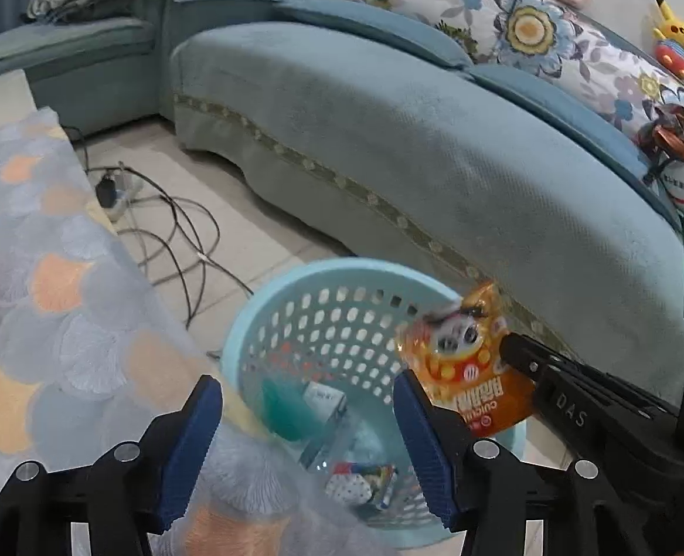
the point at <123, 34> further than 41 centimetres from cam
Yep

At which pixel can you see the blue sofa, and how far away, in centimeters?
<428, 155>, 59.2 centimetres

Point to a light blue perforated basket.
<340, 284>

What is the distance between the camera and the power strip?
80.1 centimetres

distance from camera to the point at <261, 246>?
84.6 centimetres

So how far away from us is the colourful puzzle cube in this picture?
No colourful puzzle cube in view

